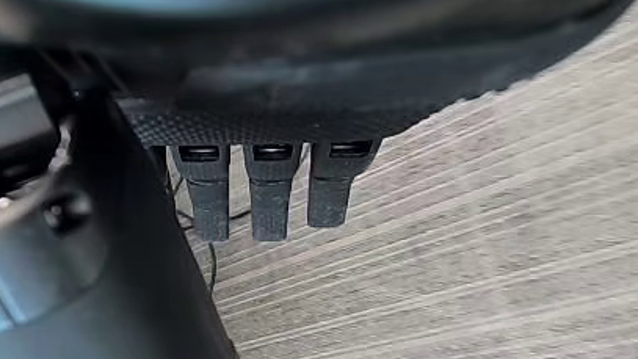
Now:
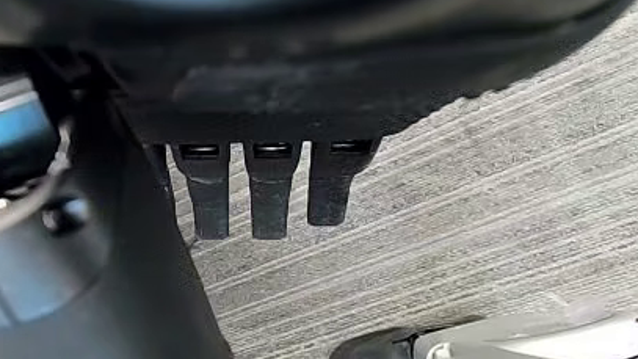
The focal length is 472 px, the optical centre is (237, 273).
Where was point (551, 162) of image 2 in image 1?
[484, 288]
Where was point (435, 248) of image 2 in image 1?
[376, 352]
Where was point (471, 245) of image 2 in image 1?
[406, 354]
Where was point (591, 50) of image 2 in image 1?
[535, 185]
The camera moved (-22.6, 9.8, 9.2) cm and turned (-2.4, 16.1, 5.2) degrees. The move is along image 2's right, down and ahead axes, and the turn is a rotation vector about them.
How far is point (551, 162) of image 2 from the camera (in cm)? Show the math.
Same point in image 1: (484, 288)
Lens distortion: small
Corrected for the turn = (484, 288) rotated by (2.4, -16.1, -5.2) degrees = (333, 253)
Shift in x = 333 - 551 = -218 px
Pixels from centre = 333 - 237 = 96 px
Depth = (focal length · move right - pixels from centre · move ahead) / shift = (472 · (-22.6) - 96 · 9.2) / (-218) = (-10667.2 - 883.2) / (-218) = -11550.4 / (-218) = 53.0 cm
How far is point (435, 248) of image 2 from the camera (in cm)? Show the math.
Same point in image 1: (376, 352)
Lens distortion: small
Corrected for the turn = (376, 352) rotated by (2.4, -16.1, -5.2) degrees = (245, 322)
Shift in x = 245 - 435 = -190 px
Pixels from centre = 245 - 237 = 8 px
Depth = (focal length · move right - pixels from centre · move ahead) / shift = (472 · (-22.6) - 8 · 9.2) / (-190) = (-10667.2 - 73.6) / (-190) = -10740.8 / (-190) = 56.5 cm
